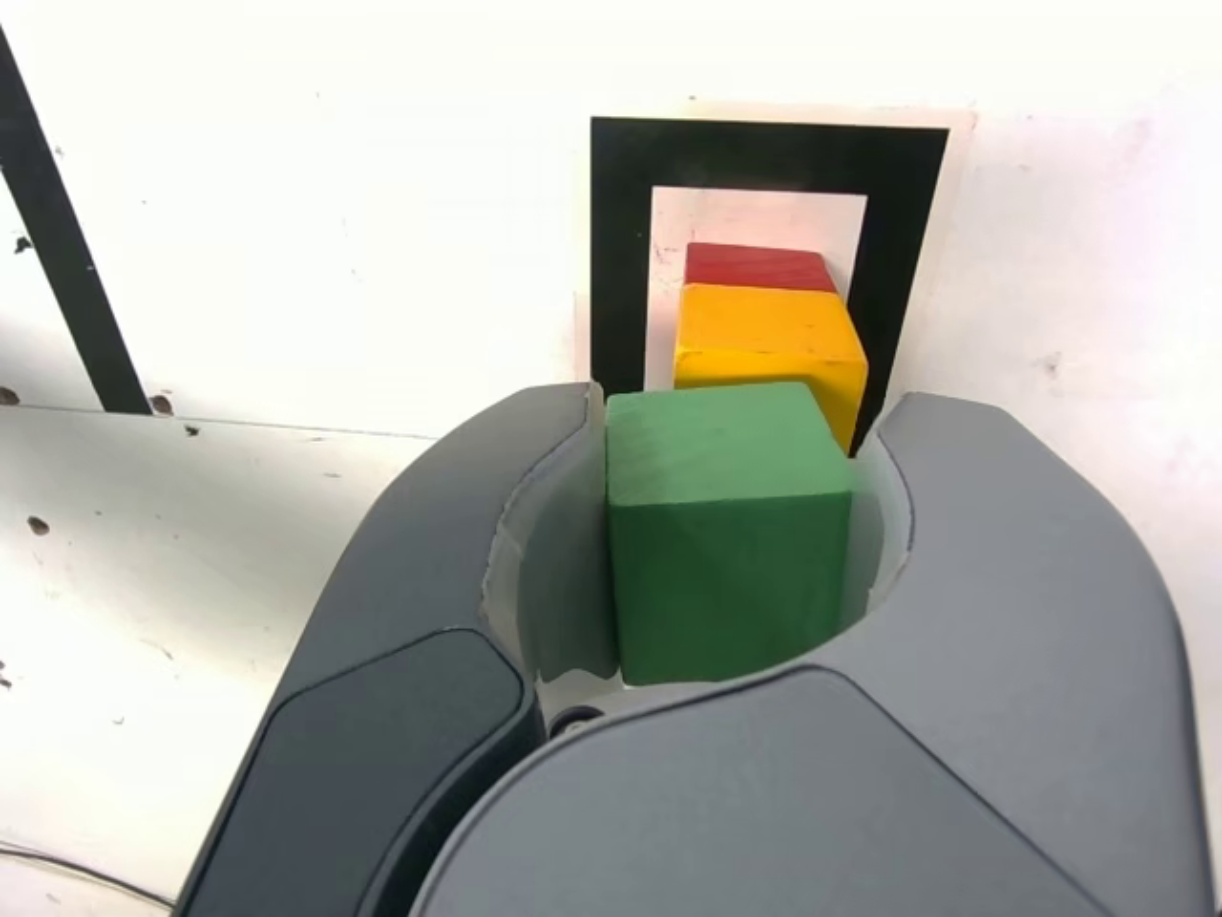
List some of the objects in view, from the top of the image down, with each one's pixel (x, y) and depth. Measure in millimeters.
red block: [707, 262]; 213 mm
yellow block: [726, 335]; 162 mm

